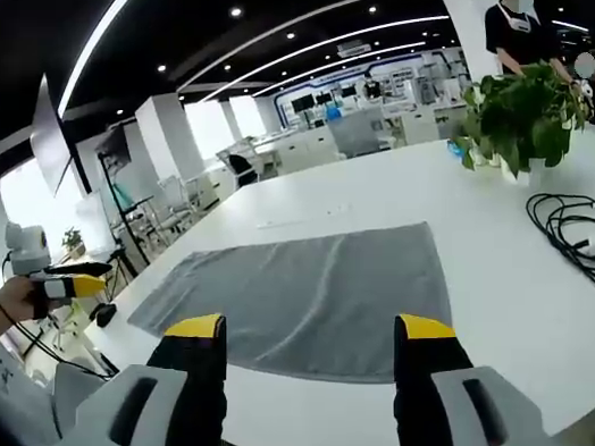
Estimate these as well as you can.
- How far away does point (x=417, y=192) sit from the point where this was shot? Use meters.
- 0.594 m
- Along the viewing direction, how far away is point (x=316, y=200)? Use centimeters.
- 79.5 cm
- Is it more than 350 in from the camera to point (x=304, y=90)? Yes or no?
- no
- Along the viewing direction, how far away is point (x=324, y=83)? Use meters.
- 5.547 m
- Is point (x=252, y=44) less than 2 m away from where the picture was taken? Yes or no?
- no
